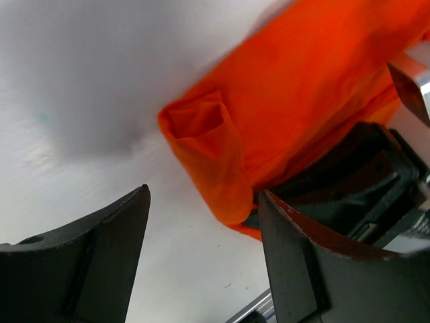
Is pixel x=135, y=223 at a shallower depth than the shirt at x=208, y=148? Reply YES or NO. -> YES
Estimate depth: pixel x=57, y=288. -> 6.4 centimetres
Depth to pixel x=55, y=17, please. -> 11.3 centimetres
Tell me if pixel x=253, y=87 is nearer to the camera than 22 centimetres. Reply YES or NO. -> YES
